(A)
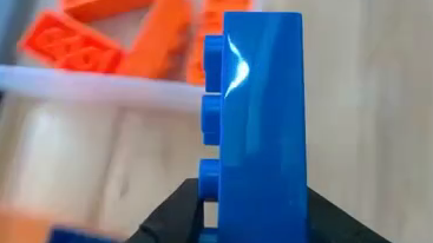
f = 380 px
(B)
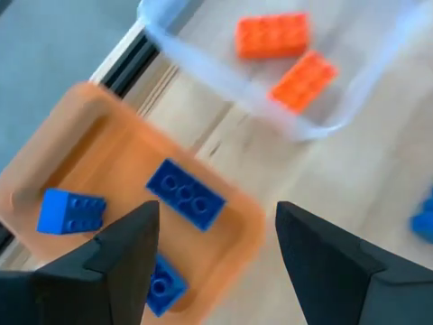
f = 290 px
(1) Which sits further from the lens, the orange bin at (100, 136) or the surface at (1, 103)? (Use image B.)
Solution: the surface at (1, 103)
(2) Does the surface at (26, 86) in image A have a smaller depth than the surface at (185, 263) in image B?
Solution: yes
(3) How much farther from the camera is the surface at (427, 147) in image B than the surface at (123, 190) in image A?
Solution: 3.9 cm
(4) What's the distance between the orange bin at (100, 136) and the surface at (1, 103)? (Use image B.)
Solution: ~123.4 cm
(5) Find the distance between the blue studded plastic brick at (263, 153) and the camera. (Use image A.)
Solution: ~8.5 cm
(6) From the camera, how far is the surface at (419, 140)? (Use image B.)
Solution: ~26.8 cm
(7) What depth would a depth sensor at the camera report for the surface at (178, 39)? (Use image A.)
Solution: ~22.7 cm
